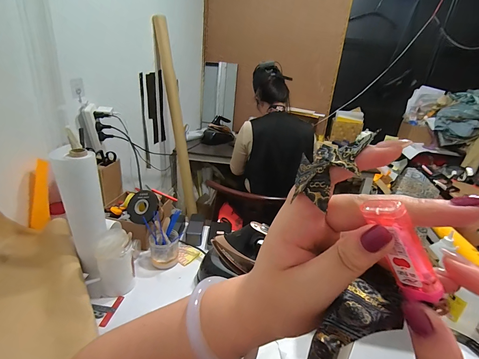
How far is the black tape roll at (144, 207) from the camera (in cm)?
85.4
